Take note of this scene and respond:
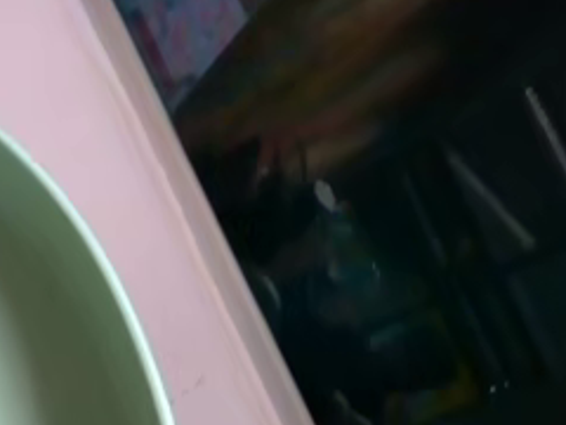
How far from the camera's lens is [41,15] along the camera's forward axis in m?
0.561

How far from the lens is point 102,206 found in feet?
1.774

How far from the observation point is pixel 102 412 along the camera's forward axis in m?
0.109

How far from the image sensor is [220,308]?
0.535 m

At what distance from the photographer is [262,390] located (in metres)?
0.529

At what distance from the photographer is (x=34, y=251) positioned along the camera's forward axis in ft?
0.377

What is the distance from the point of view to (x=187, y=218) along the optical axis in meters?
0.549

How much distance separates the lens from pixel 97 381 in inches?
4.32

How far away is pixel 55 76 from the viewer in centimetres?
55.5
